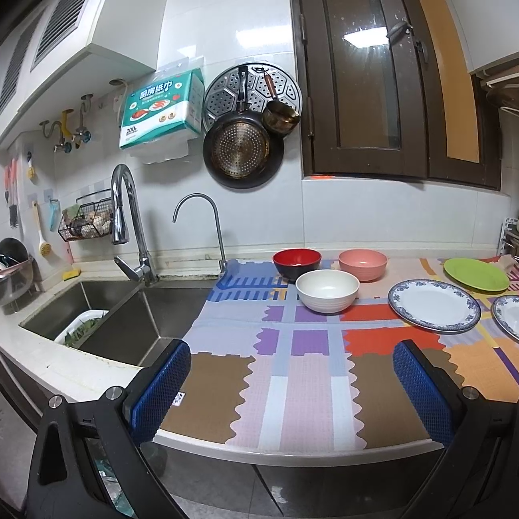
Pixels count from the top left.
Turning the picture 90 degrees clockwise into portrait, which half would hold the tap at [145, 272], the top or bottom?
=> top
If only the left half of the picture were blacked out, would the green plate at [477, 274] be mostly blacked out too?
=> no
